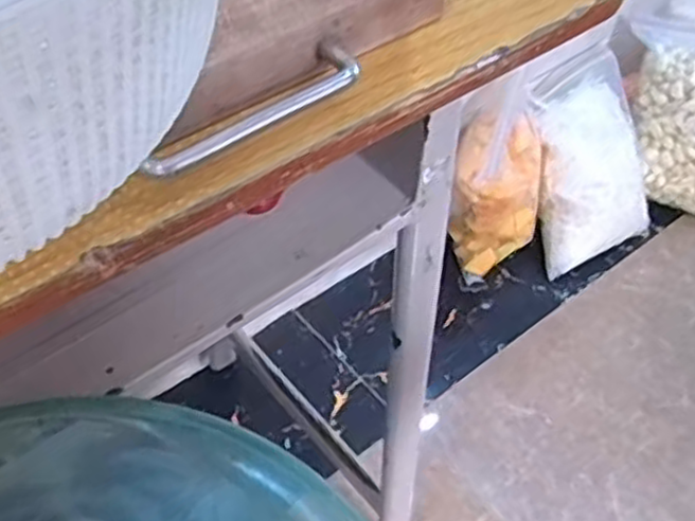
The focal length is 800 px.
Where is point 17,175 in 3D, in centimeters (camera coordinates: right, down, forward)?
(-7.8, -2.0, 18.7)

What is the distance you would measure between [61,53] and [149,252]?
0.112 meters

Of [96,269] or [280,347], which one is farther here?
[280,347]

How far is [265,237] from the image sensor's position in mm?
471

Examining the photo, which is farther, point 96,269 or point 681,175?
point 681,175

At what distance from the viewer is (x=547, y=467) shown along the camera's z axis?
3.325 feet

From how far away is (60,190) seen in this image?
0.205 metres

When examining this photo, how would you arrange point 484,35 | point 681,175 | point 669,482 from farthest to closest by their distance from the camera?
point 681,175 → point 669,482 → point 484,35

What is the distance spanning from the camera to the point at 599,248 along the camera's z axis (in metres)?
1.197

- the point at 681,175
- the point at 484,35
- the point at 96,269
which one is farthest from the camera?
the point at 681,175

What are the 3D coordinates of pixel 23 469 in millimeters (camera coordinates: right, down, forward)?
(-158, 102, 383)

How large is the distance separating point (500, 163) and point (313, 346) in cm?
36.2

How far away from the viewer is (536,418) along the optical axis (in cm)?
105.3

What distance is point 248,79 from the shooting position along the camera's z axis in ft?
0.998

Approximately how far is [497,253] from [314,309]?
0.949ft

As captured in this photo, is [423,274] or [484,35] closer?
[484,35]

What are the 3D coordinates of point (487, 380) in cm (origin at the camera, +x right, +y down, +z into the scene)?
(19.0, 16.3, 108.3)

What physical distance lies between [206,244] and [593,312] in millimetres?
825

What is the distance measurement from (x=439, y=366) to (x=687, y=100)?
537 mm

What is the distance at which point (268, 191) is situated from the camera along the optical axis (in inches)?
11.74

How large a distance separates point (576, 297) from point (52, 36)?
3.556ft

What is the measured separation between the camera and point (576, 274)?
119.8 centimetres

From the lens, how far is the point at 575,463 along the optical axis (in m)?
1.020
